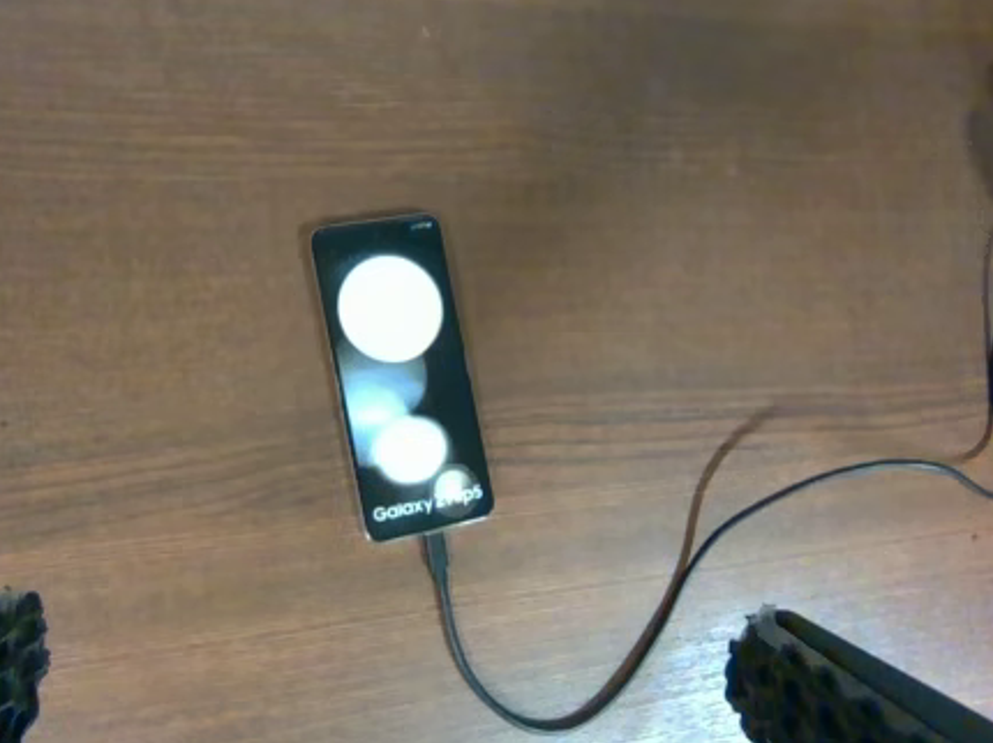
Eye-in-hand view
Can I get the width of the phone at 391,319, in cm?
Close to 7.0 cm.
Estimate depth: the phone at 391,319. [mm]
I'd estimate 396 mm.
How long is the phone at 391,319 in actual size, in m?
About 0.167 m, I think.
